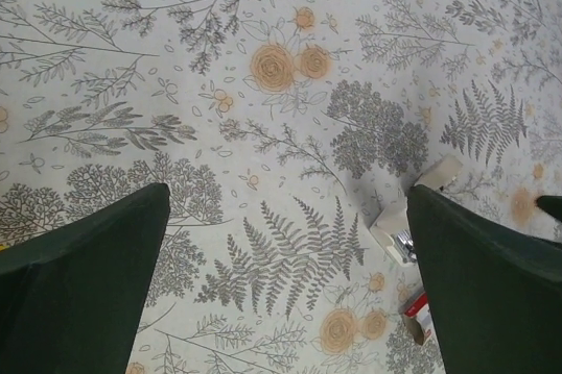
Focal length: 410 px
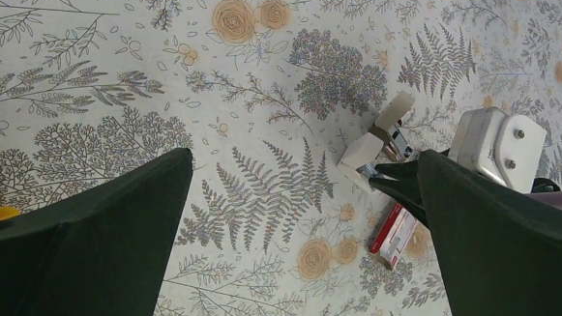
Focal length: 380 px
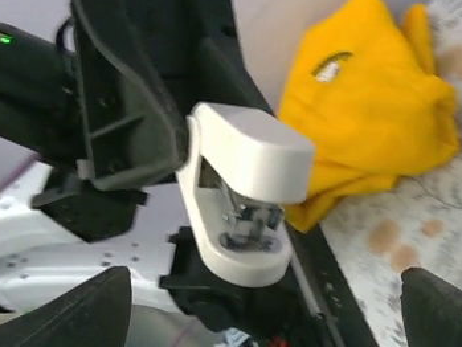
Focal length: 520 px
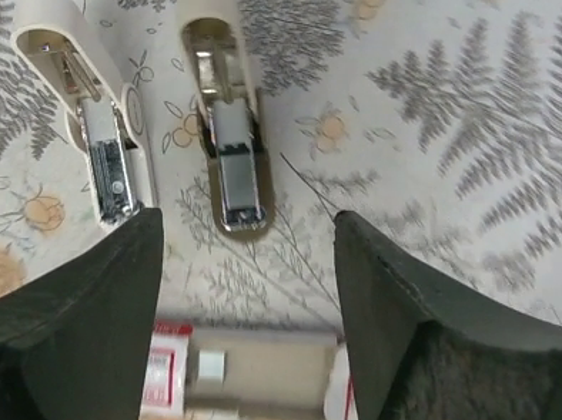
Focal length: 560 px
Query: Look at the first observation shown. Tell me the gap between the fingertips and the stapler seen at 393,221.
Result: 22.3 cm
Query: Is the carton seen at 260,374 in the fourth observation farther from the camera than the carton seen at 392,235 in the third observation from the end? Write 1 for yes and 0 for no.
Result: 0
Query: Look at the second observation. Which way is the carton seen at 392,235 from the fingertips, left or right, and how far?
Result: right: 9.0 cm
